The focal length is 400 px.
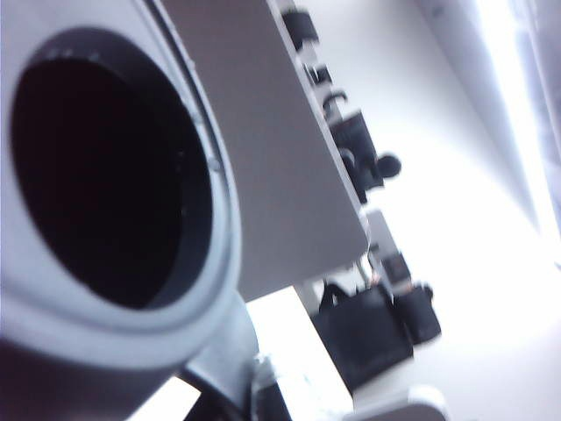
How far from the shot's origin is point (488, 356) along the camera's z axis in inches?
142.85

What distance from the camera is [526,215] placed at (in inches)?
159.21

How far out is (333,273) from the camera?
0.433m

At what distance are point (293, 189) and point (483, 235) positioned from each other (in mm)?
4199

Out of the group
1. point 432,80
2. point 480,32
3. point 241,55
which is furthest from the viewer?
point 432,80

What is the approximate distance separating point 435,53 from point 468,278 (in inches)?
95.27

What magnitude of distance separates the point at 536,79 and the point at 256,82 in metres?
3.912

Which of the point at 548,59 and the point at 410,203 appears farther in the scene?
the point at 410,203

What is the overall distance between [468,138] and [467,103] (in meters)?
0.382

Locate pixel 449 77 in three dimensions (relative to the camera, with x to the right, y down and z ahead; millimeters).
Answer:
(1756, -1412, 4301)

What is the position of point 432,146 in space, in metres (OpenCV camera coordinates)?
(1.555, -0.659, 4.229)

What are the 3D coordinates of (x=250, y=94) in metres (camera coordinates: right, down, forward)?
(-0.033, -0.107, 0.370)

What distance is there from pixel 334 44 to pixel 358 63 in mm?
352

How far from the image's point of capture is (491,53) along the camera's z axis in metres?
3.755

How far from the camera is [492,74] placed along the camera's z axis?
3.865 meters

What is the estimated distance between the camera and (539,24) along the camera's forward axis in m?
3.165

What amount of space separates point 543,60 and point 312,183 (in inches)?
146.57

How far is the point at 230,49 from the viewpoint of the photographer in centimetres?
35.8

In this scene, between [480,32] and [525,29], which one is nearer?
[525,29]

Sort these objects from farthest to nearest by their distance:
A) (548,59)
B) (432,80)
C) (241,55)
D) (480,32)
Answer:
(432,80) > (480,32) > (548,59) > (241,55)

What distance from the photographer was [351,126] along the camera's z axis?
11.738 ft

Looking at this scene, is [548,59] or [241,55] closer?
[241,55]

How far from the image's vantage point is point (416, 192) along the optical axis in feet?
13.724
